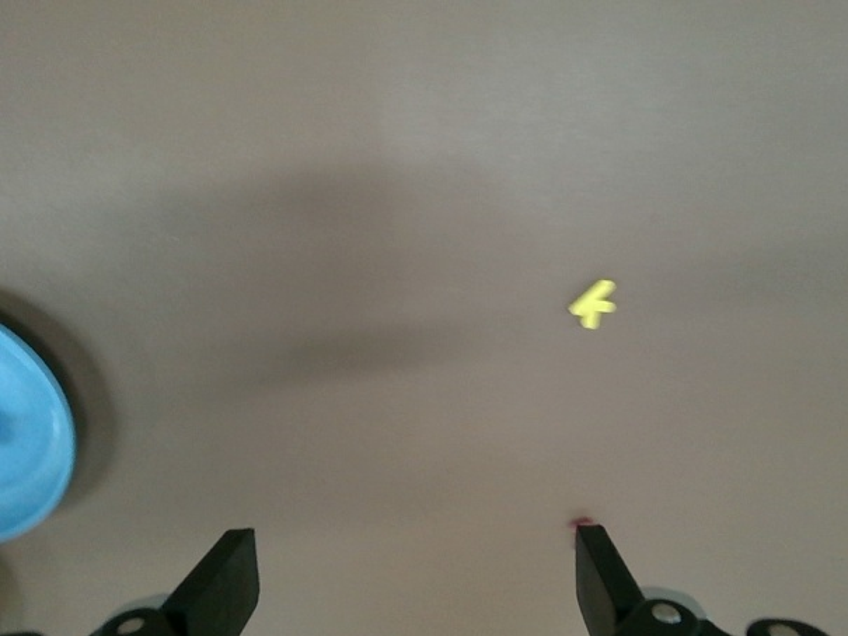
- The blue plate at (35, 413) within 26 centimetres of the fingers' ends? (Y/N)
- N.
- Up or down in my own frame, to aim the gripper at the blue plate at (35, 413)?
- Down.
